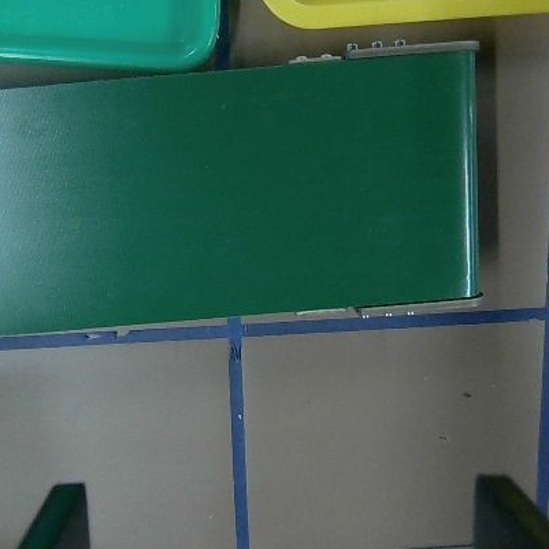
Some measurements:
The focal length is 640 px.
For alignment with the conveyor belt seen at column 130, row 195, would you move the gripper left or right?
left

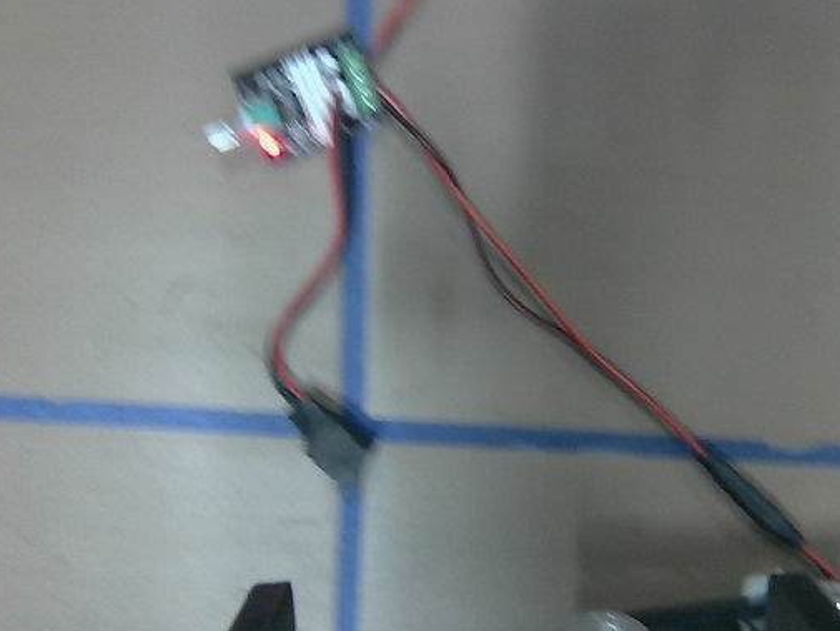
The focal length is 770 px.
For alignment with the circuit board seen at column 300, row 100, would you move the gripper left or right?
left

